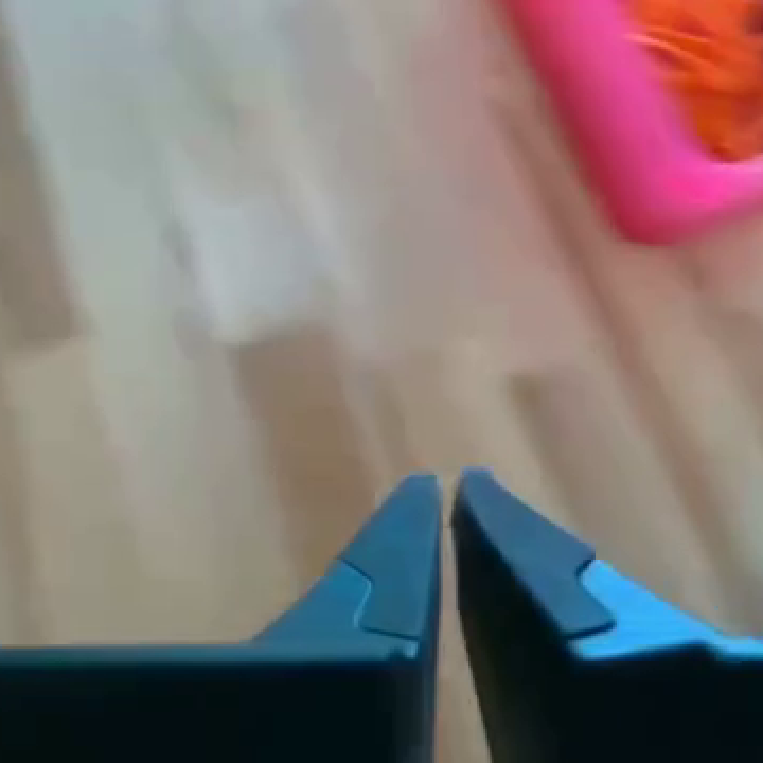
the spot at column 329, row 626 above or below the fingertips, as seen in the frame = below
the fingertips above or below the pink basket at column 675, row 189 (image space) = below
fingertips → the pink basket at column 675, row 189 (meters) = 0.167
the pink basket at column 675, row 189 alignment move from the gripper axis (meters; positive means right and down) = (0.084, -0.036)
